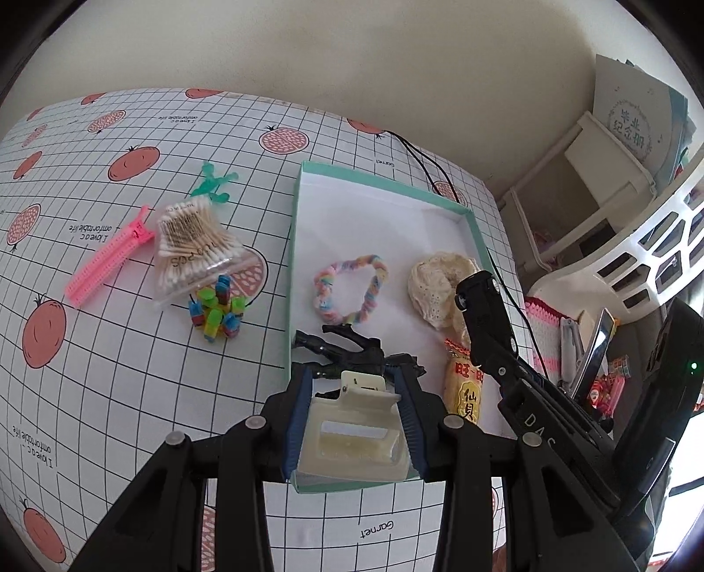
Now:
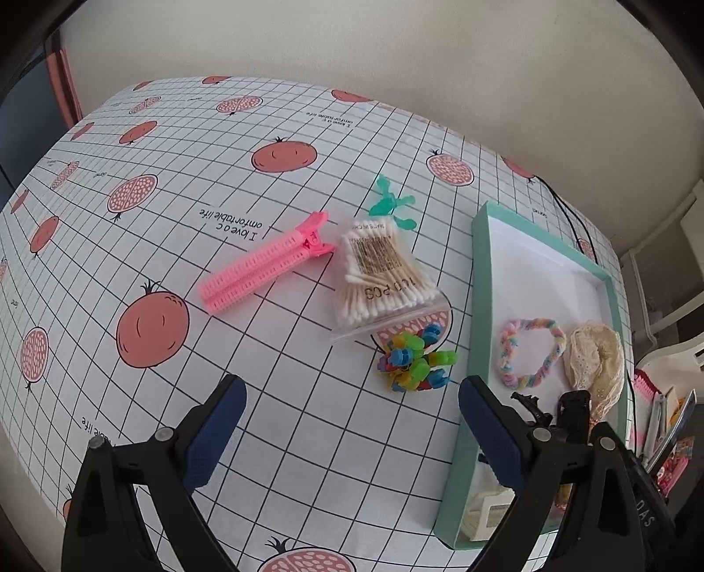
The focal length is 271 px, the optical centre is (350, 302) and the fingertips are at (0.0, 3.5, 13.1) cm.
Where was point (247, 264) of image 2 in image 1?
[93, 261]
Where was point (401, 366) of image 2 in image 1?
[198, 316]
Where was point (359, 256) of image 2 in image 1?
[167, 234]
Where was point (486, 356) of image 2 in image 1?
[287, 297]
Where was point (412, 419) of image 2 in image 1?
[235, 367]
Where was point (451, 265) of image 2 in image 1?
[268, 225]
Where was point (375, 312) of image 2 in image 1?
[183, 277]
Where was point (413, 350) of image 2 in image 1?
[205, 299]
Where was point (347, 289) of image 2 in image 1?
[162, 263]
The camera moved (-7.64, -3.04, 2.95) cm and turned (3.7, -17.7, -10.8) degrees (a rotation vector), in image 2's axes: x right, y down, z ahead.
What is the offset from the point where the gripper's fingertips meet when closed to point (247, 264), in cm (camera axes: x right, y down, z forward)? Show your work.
Match in image 1: (93, 261)
Lens distortion: too large to triangulate
Estimated depth ≈ 16.8 cm
Right of the camera ≈ -6.8 cm
Down from the camera ≈ -2.5 cm
From the fingertips = (right, down, depth) - fingertips = (-6.8, -2.5, 16.8) - (0.0, 3.5, 13.1) = (-6.8, -6.0, 3.7) cm
Would the fingertips close on that exact spot? no
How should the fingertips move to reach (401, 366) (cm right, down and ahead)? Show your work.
Match in image 1: (198, 316)
Lens distortion: too large to triangulate
Estimated depth ≈ 15.5 cm
Right of the camera ≈ 3.0 cm
Down from the camera ≈ 3.8 cm
From the fingertips = (right, down, depth) - fingertips = (3.0, 3.8, 15.5) - (0.0, 3.5, 13.1) = (3.0, 0.3, 2.4) cm
Would the fingertips close on that exact spot? no
